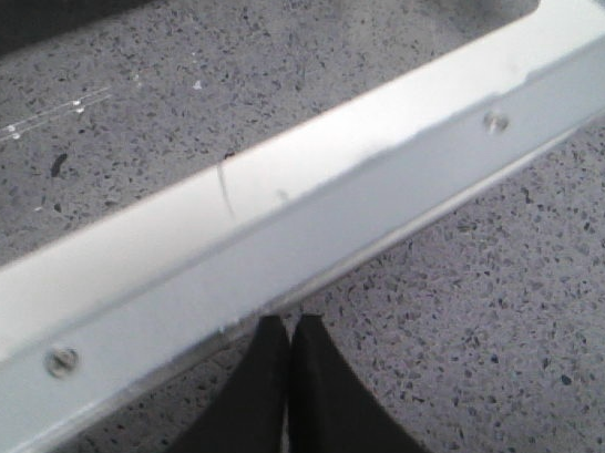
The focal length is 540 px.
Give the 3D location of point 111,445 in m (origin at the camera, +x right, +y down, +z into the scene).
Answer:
(-0.054, 0.062, 0.158)

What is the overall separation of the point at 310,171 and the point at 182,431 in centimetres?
8.4

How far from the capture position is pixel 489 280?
7.52 inches

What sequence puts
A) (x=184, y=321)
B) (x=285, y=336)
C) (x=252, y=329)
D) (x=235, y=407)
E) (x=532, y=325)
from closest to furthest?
(x=235, y=407) < (x=285, y=336) < (x=184, y=321) < (x=252, y=329) < (x=532, y=325)

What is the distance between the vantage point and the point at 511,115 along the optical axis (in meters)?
0.172

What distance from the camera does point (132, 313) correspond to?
0.455 ft

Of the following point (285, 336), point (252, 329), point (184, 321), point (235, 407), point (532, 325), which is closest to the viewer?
point (235, 407)

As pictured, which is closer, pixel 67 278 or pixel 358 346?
pixel 67 278

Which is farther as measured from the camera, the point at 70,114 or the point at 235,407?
the point at 70,114

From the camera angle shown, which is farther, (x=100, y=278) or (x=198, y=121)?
(x=198, y=121)

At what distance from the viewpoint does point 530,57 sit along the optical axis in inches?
7.33

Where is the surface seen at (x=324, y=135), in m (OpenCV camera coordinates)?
(0.007, -0.028, 0.164)

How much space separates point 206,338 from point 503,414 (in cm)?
9.7

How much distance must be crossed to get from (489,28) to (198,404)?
0.624ft

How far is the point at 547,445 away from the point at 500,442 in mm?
15

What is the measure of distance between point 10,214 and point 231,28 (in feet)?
0.357

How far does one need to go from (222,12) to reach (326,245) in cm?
12.5

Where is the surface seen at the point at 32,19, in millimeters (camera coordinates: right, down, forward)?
(-105, -80, 208)

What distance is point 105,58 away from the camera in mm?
205

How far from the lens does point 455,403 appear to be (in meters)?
0.174

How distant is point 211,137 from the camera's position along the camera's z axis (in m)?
0.198

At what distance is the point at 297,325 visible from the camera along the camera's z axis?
10.6 cm

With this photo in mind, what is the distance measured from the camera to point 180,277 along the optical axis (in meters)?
0.144
